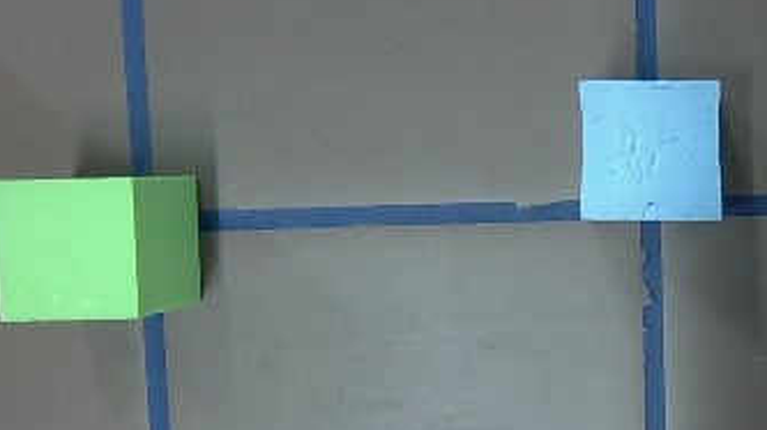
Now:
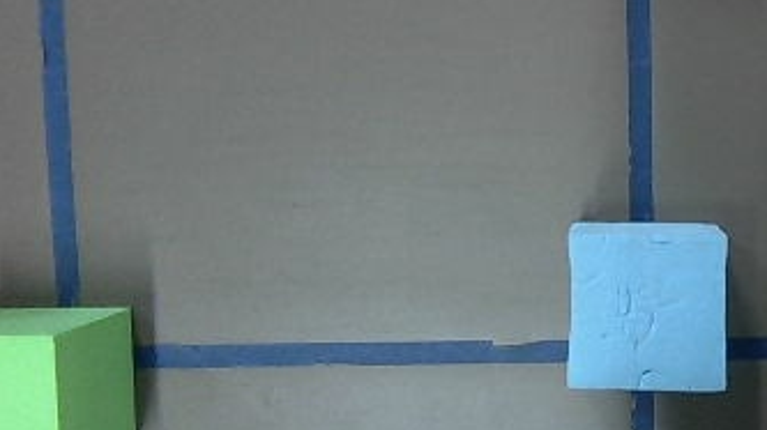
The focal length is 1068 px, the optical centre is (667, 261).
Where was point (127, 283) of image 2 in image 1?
[193, 156]
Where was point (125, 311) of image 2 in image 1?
[191, 179]
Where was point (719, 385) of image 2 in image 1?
[716, 216]
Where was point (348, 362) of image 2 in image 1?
[388, 222]
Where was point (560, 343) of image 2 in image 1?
[577, 203]
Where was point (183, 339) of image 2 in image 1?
[241, 204]
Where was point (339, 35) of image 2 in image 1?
out of view
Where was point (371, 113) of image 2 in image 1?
out of view
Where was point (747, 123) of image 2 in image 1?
out of view
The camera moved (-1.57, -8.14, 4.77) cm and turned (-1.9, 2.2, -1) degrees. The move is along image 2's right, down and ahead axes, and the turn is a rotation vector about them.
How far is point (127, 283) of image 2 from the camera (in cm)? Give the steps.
Same point in image 1: (193, 156)
Lens distortion: small
Corrected for the turn = (193, 156) rotated by (1.9, -2.2, 1) degrees = (143, 109)
Parallax in y = 109 − 283 = -174 px
Pixels from centre = 109 − 261 = -152 px
Depth = (focal length × move down − pixels from centre × move ahead) ÷ parallax = (1068 × (-8.14) − (-152) × 4.77) ÷ (-174) = (-8693.52 − (-725.04)) ÷ (-174) = -7968.48 ÷ (-174) = 45.8 cm
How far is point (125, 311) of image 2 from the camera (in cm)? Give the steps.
Same point in image 1: (191, 179)
Lens distortion: small
Corrected for the turn = (191, 179) rotated by (1.9, -2.2, 1) degrees = (141, 133)
Parallax in y = 133 − 311 = -178 px
Pixels from centre = 133 − 261 = -128 px
Depth = (focal length × move down − pixels from centre × move ahead) ÷ parallax = (1068 × (-8.14) − (-128) × 4.77) ÷ (-178) = (-8693.52 − (-610.56)) ÷ (-178) = -8082.96 ÷ (-178) = 45.4 cm
